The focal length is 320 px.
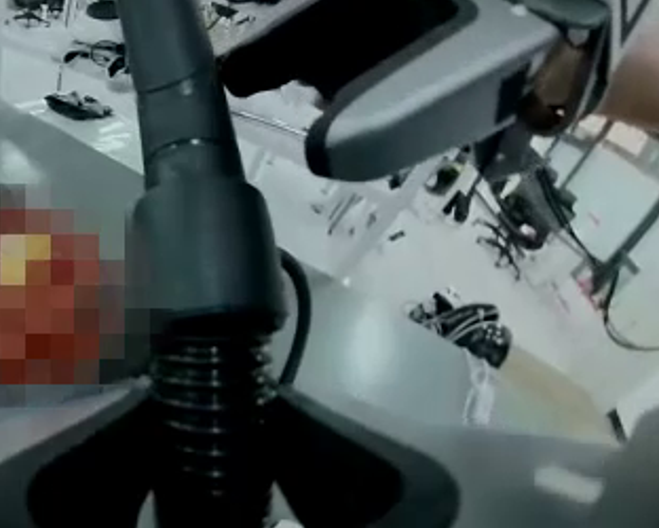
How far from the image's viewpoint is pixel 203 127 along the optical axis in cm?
8.8

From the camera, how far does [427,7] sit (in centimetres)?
12.0

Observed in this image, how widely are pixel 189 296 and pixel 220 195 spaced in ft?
0.10

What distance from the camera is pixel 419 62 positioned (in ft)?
0.28

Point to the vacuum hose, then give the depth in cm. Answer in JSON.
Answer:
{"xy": [201, 400], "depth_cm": 7.7}

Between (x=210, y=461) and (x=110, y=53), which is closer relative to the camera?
(x=210, y=461)

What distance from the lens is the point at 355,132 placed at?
0.08m

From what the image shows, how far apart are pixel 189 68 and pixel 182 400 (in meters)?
0.10

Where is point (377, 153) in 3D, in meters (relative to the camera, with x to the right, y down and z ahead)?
(0.014, -0.030, 0.087)

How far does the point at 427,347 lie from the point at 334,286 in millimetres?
438

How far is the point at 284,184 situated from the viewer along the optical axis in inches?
80.57

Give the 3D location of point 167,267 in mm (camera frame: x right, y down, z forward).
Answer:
(-43, 2, 78)

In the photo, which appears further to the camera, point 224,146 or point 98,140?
point 98,140

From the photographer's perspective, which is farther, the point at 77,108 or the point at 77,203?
the point at 77,108

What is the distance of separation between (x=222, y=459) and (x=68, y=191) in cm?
110.9

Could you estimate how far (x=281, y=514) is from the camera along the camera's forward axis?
620mm

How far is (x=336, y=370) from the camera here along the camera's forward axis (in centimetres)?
96.1

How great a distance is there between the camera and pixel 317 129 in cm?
8.5
